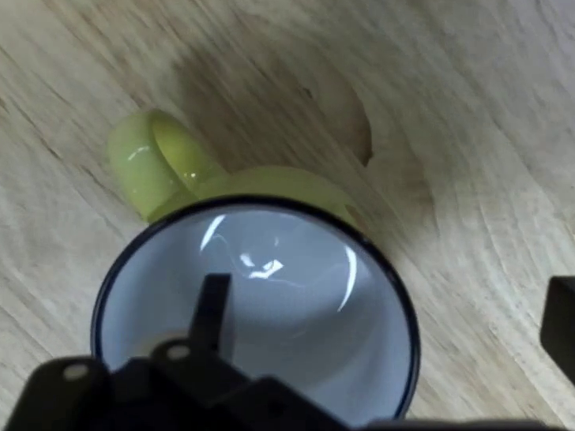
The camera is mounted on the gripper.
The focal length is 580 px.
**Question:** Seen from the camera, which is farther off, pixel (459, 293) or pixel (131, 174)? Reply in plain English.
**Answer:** It would be pixel (459, 293).

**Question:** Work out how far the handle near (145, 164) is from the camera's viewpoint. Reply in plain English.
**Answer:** The depth is 18 cm.

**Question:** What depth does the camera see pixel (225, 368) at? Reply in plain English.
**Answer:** The depth is 11 cm.

